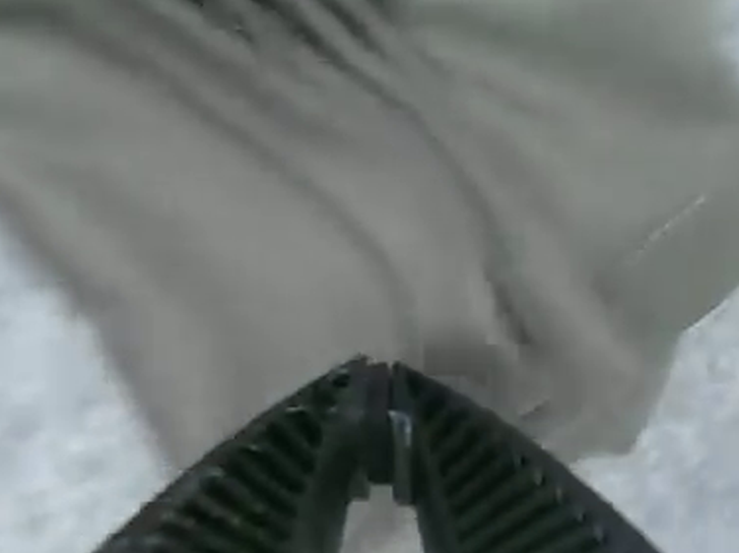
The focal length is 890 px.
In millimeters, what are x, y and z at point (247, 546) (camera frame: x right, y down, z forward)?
(-13, 28, 96)

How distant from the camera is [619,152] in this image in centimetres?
16.2

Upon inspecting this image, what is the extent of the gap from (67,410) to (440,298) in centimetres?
8.2

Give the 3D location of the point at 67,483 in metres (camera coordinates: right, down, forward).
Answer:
(-0.064, 0.044, 0.198)

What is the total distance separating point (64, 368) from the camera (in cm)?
18.8

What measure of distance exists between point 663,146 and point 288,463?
0.10 m

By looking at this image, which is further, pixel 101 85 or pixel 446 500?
pixel 101 85

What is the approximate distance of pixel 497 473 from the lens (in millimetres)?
107

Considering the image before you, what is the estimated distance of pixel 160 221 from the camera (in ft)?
0.54

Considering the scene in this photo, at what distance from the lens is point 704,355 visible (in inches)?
7.77

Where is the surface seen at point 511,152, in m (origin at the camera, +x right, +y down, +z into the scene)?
(0.026, -0.023, 0.161)

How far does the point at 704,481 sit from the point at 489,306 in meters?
0.09

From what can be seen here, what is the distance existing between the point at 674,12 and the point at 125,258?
10.8 cm

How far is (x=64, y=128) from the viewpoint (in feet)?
0.52

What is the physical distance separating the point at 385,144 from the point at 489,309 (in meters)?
0.04

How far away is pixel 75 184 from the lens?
0.16 metres

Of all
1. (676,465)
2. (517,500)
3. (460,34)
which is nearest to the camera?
(517,500)

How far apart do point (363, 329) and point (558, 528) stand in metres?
0.08

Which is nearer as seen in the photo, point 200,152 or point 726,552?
point 200,152

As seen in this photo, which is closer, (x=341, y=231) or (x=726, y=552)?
(x=341, y=231)

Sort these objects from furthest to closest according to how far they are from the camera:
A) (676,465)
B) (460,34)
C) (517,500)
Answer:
(676,465) > (460,34) > (517,500)

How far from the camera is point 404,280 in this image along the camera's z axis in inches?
6.63

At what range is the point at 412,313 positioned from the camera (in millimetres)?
170
